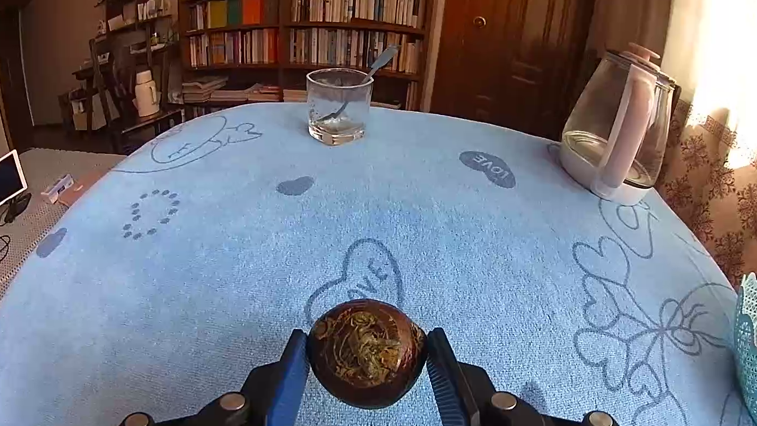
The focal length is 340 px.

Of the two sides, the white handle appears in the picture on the right.
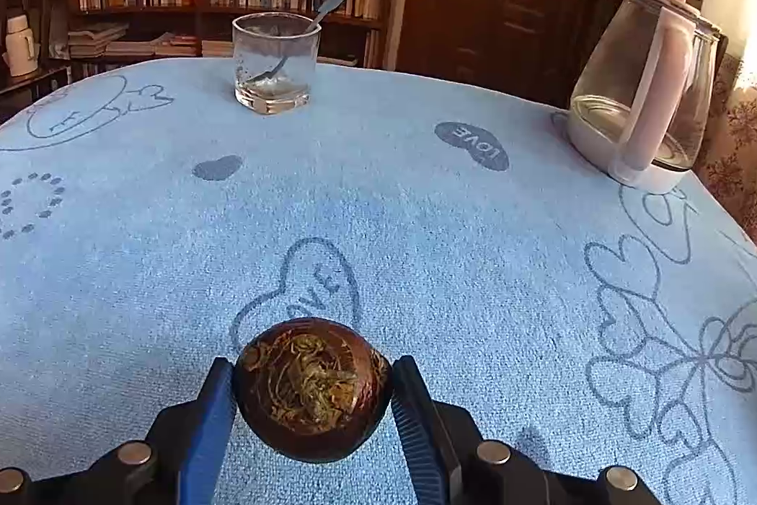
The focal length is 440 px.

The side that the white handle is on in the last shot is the right.
